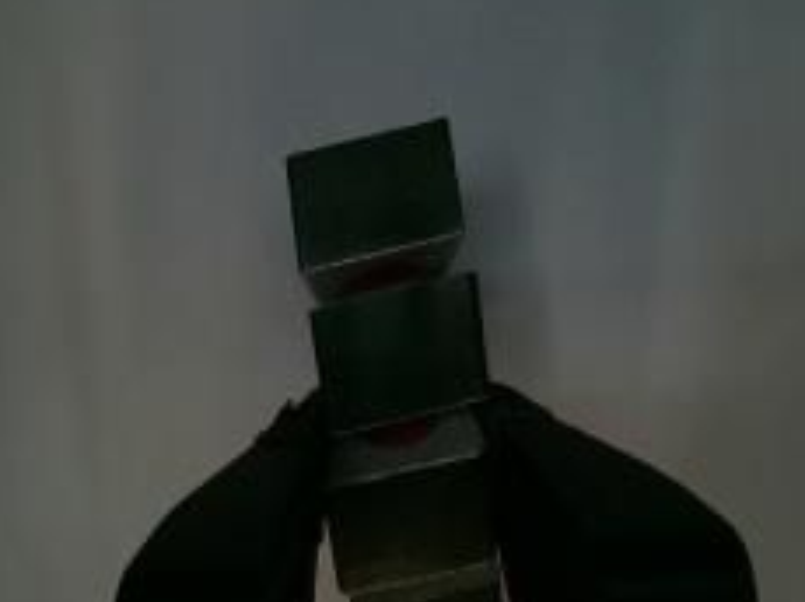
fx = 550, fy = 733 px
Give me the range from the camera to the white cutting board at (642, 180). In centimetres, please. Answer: The white cutting board at (642, 180) is at a depth of 15.0 cm.
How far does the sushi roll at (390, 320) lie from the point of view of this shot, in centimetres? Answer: The camera is separated from the sushi roll at (390, 320) by 10.6 cm.
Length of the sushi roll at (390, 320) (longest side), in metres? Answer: Along its longest axis, the sushi roll at (390, 320) measures 0.032 m.
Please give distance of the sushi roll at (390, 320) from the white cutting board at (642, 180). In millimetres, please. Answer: The real-world distance between the sushi roll at (390, 320) and the white cutting board at (642, 180) is approximately 89 mm.
